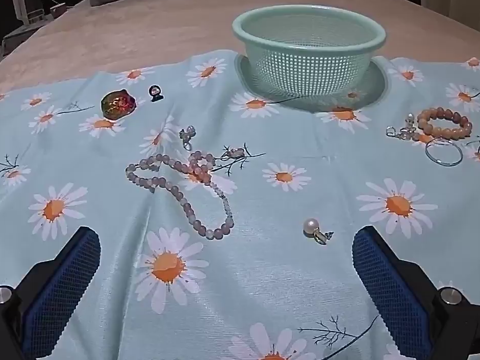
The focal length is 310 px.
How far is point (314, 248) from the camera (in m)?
0.203
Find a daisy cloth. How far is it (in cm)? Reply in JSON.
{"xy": [190, 332], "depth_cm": 16.5}
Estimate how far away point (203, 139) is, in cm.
31.7
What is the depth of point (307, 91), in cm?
37.0
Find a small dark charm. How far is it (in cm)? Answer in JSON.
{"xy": [116, 104], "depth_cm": 38.6}
